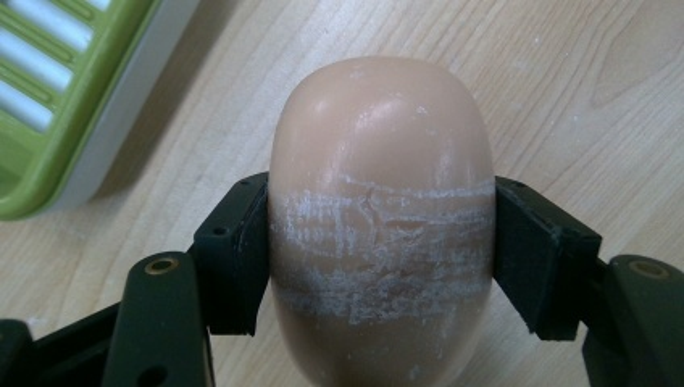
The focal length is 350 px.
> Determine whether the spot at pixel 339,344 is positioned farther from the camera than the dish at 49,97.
No.
